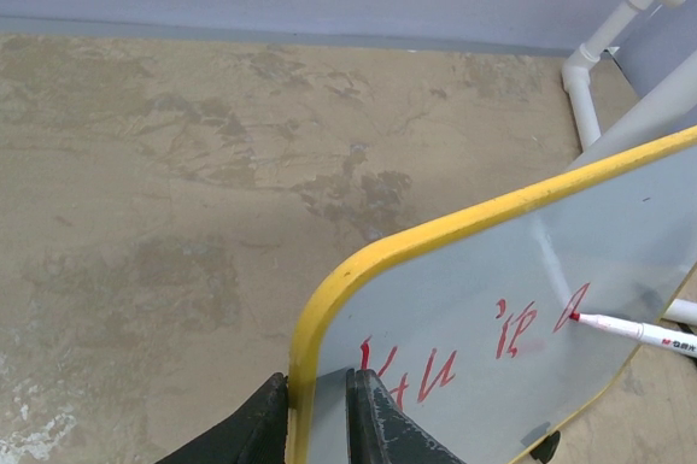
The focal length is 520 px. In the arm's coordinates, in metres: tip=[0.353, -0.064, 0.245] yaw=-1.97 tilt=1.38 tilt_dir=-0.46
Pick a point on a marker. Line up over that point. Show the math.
Marker: at (687, 344)
Going straight down, the gripper lands at: (325, 379)
Offset right in the picture ~ 0.186 m
Offset up in the picture ~ 0.049 m
Picture right, in the arm's axes = (cos(yaw), sin(yaw)) = (cos(-1.97), sin(-1.97)) = (-0.389, -0.921)
Picture up, in the arm's axes = (-sin(yaw), cos(yaw)) = (0.921, -0.389)
Move = offset right * picture right + offset up * picture up = 0.186 * (-0.389, -0.921) + 0.049 * (0.921, -0.389) = (-0.027, -0.190) m
Goal = tip + move = (0.353, -0.064) + (-0.027, -0.190) = (0.326, -0.254) m
Distance to move = sqrt((-0.027)**2 + (-0.190)**2) = 0.192 m
Already lined up (within 0.02 m)? 0.192 >= 0.02, so no
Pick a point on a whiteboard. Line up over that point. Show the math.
Whiteboard: at (441, 307)
Going straight down, the gripper lands at: (325, 379)
Offset right in the picture ~ 0.033 m
Offset up in the picture ~ 0.023 m
Picture right, in the arm's axes = (cos(yaw), sin(yaw)) = (cos(-1.97), sin(-1.97)) = (-0.389, -0.921)
Picture up, in the arm's axes = (-sin(yaw), cos(yaw)) = (0.921, -0.389)
Move = offset right * picture right + offset up * picture up = 0.033 * (-0.389, -0.921) + 0.023 * (0.921, -0.389) = (0.008, -0.039) m
Goal = tip + move = (0.353, -0.064) + (0.008, -0.039) = (0.361, -0.103) m
Distance to move = sqrt(0.008**2 + (-0.039)**2) = 0.040 m
Already lined up (within 0.02 m)? 0.040 >= 0.02, so no
